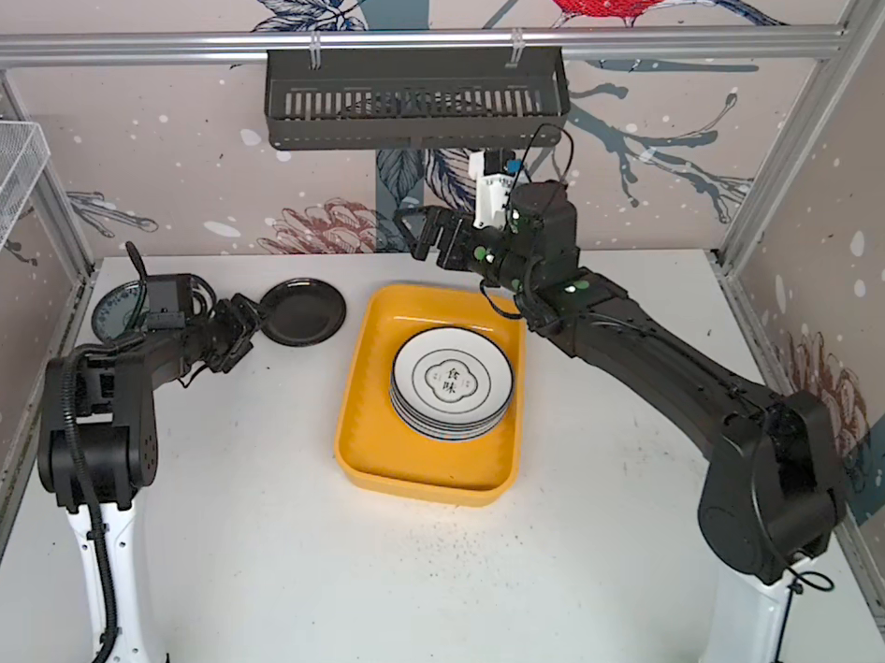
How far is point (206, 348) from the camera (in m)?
0.96
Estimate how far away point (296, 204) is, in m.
1.19
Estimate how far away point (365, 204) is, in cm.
119.2
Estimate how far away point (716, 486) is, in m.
0.52
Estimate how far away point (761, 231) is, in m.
1.18
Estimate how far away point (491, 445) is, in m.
0.98
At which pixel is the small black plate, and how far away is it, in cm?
(298, 311), 113.4 cm
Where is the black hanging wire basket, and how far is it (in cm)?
(318, 97), 95.2 cm
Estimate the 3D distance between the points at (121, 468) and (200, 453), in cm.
38.0
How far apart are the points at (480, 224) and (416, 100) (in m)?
0.37
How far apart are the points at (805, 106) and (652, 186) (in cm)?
24.1
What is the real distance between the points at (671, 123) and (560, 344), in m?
0.59
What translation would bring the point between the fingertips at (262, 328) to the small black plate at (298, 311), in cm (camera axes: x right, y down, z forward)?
5.4, -2.7, 4.0
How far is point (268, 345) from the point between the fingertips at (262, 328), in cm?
2.9
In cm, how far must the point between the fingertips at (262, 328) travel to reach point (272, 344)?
3.0
